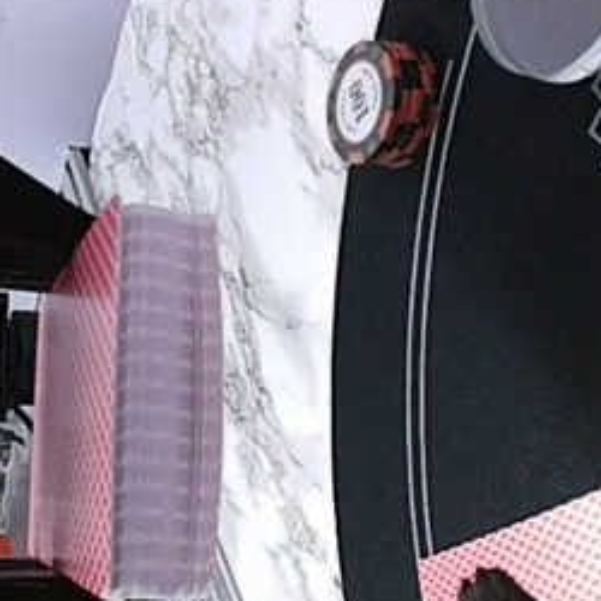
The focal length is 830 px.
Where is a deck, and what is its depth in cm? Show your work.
Position in the image: (152, 407)
Opposite edges: (118, 600), (138, 206)
Size in the image = √((138 − 118)² + (600 − 206)²) = 395 px
Real size ≈ 6.1 cm
Depth = focal length × real size / size in the image = 830 × 6.1 / 395 = 12.8 cm
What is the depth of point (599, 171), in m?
0.185
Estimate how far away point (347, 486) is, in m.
0.272
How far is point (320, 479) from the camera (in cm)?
29.3
